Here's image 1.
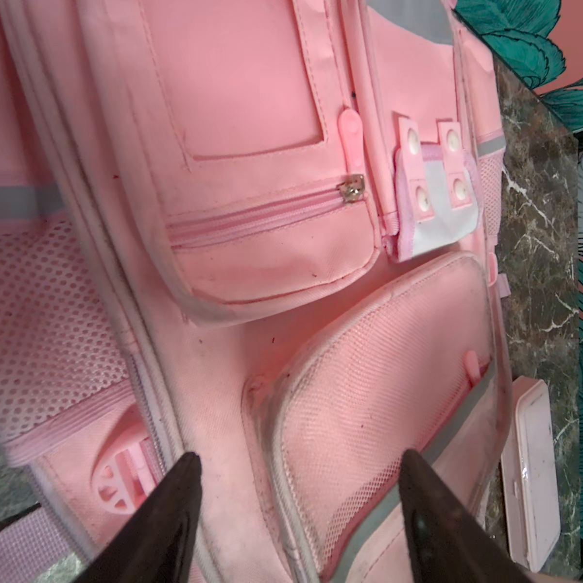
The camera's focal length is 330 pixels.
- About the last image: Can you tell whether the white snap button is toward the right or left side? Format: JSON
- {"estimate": "right"}
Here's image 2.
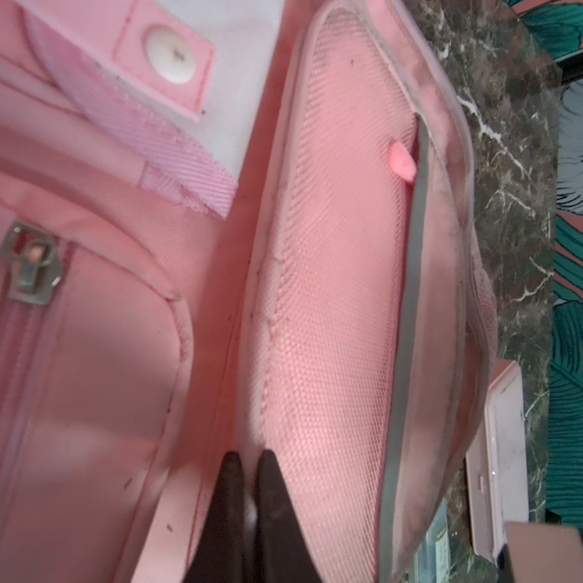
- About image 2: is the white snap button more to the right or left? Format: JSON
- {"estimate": "left"}
